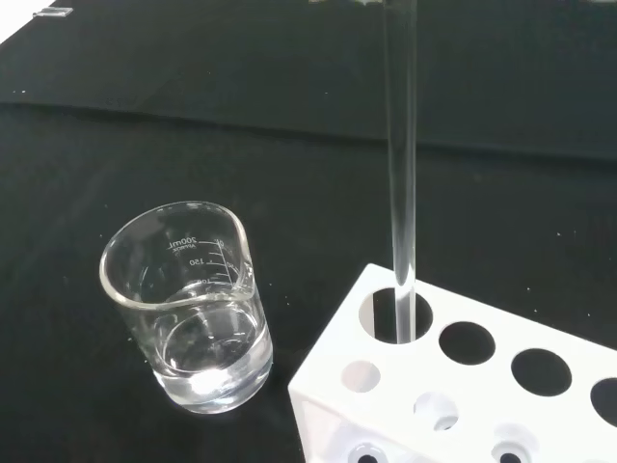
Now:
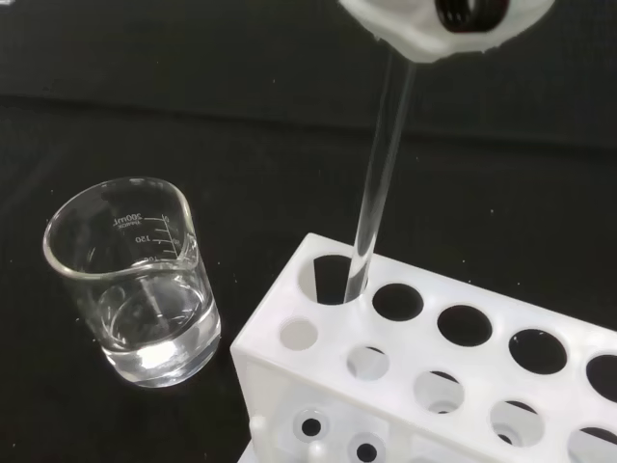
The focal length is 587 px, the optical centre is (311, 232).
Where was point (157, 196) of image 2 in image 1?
[213, 220]
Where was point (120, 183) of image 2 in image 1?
[177, 207]
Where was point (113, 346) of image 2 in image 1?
[165, 371]
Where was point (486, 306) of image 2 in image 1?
[564, 351]
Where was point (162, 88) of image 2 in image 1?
[215, 100]
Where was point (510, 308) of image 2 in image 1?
[590, 353]
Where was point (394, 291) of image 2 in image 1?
[462, 330]
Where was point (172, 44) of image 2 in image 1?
[225, 56]
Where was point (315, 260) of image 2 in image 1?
[374, 294]
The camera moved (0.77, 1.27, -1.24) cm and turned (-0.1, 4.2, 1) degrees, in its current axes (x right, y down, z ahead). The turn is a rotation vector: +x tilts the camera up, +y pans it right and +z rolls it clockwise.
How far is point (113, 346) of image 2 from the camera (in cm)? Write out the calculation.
In image 1: (165, 371)
Lens distortion: small
With the camera's turn undone = (165, 371) rotated by (0.1, -4.2, -1) degrees = (121, 376)
Disparity in y = 376 - 346 = 30 px
Pixels from centre = 376 - 232 = 144 px
Depth = (focal length * move down - pixels from centre * move ahead) / disparity = (587 * 1.27 - 144 * (-1.24)) / 30 = (745.49 - (-178.56)) / 30 = 924.05 / 30 = 30.8 cm
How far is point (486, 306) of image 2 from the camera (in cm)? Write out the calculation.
In image 1: (564, 351)
Lens distortion: small
With the camera's turn undone = (564, 351) rotated by (0.1, -4.2, -1) degrees = (516, 343)
Disparity in y = 343 - 306 = 37 px
Pixels from centre = 343 - 232 = 111 px
Depth = (focal length * move down - pixels from centre * move ahead) / disparity = (587 * 1.27 - 111 * (-1.24)) / 37 = (745.49 - (-137.64)) / 37 = 883.13 / 37 = 23.9 cm
